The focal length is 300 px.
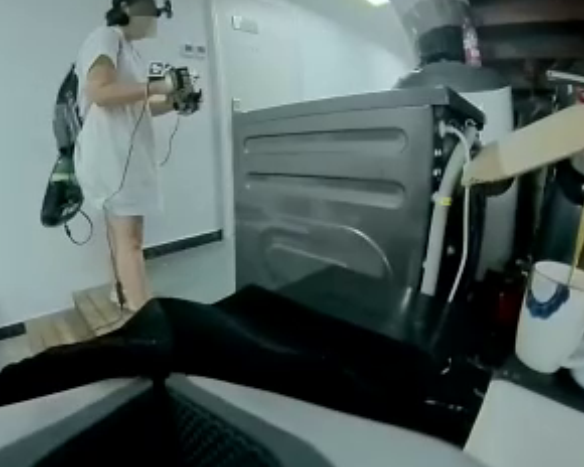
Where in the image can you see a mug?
(554, 313)

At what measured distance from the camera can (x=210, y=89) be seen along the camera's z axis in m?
2.16

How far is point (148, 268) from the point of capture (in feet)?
6.38

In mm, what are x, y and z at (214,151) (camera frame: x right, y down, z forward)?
(-569, -637, 2281)

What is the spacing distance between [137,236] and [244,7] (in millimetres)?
2265

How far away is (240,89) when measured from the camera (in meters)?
2.38

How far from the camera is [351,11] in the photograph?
3538 millimetres

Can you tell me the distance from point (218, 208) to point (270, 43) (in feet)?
5.26

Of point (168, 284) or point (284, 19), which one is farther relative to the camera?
point (284, 19)

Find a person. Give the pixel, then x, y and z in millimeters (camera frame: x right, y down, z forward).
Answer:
(119,145), at (-662, -361, 1051)

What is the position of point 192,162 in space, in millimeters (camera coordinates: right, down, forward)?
(-706, -535, 2138)

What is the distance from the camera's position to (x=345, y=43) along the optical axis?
3455 mm

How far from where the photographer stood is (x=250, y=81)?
2.46 metres

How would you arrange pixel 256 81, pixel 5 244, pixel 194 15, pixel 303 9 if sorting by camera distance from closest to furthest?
pixel 5 244, pixel 194 15, pixel 256 81, pixel 303 9

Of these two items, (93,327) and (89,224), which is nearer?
(93,327)

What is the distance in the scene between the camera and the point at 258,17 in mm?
2435

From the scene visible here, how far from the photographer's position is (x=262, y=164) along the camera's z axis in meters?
0.78

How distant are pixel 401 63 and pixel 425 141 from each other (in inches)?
195.32

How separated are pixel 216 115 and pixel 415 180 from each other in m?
2.02
